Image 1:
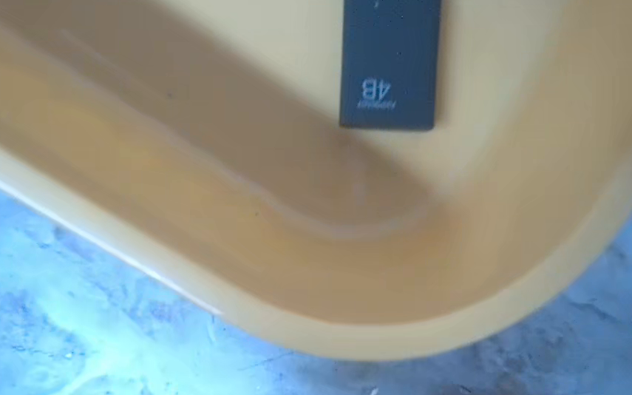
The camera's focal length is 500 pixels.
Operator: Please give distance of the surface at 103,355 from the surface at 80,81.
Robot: 7.1cm.
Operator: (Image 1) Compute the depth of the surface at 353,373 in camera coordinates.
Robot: 14.5cm.
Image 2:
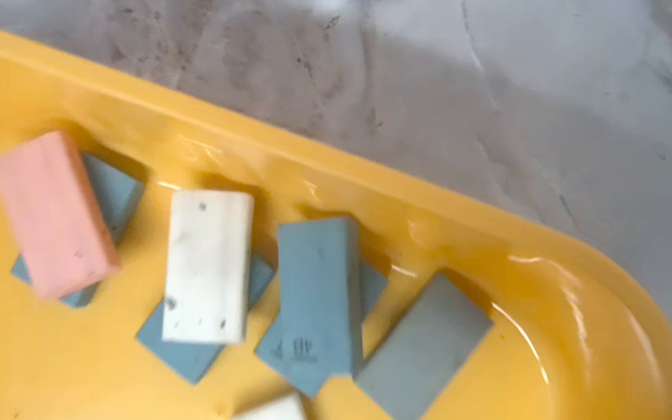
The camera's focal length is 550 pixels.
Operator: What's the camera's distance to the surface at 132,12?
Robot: 20.4cm.
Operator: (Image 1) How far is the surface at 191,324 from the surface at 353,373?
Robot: 5.0cm.
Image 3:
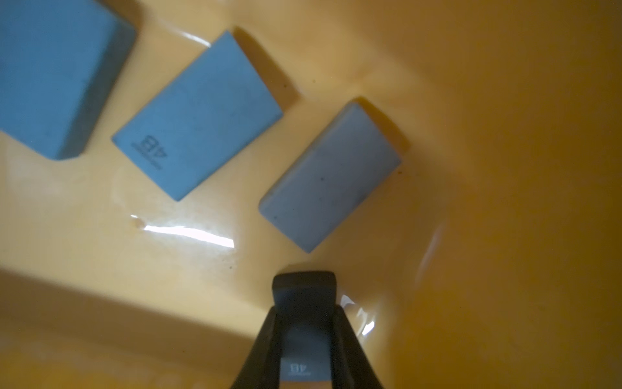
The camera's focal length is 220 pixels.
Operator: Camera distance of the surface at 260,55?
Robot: 6.6cm.
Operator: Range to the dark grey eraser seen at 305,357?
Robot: 9.0cm.
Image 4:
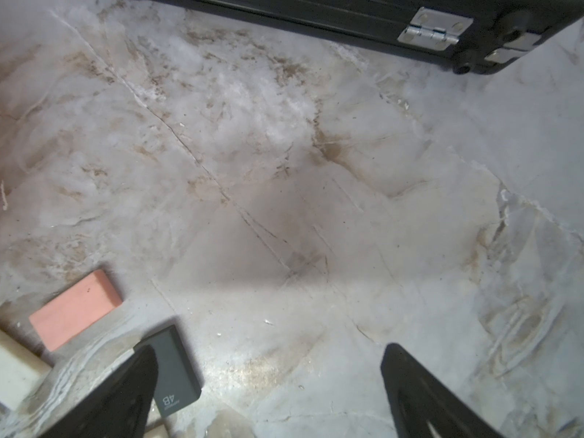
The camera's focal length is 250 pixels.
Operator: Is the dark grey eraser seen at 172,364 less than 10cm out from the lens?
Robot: No.
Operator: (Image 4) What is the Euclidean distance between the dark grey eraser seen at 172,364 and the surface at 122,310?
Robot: 4.6cm.
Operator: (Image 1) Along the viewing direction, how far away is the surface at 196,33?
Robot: 14.3cm.
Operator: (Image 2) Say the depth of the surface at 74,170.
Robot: 17.7cm.
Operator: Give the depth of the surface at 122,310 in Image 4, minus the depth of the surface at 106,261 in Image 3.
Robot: 6.4cm.
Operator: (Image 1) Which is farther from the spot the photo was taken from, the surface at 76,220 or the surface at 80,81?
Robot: The surface at 80,81.
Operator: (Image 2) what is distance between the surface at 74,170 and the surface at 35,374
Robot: 6.9cm.
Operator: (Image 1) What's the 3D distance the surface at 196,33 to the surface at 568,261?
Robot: 10.9cm.
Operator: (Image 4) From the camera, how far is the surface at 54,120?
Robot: 14.7cm.
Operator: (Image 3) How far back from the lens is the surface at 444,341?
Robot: 7.9cm.
